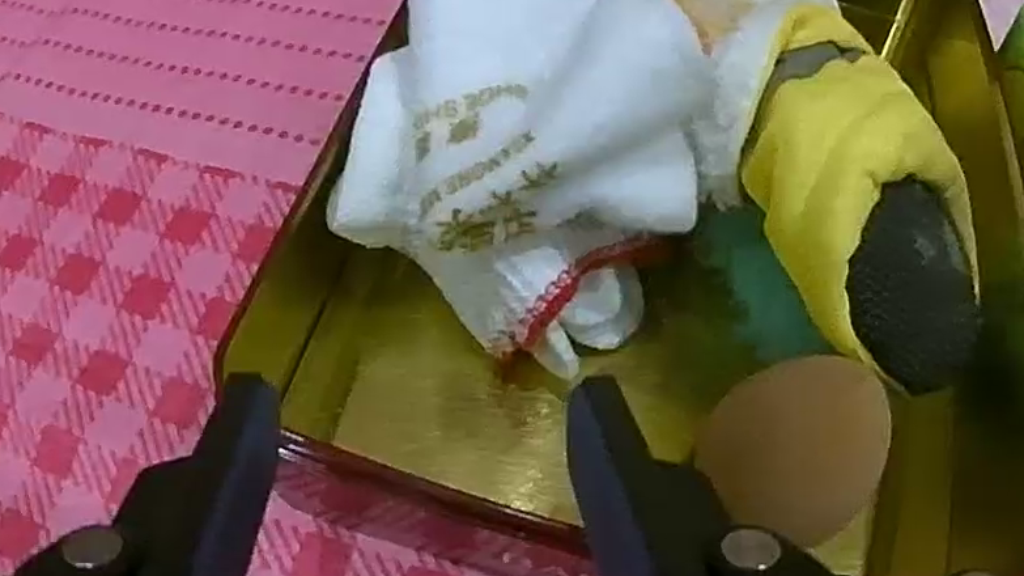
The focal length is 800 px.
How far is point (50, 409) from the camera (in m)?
0.198
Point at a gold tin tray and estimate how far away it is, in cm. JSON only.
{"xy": [392, 399], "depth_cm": 19.7}
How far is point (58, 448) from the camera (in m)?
0.191
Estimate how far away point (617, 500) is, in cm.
9.1
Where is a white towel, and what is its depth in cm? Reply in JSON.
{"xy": [515, 152], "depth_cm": 15.2}
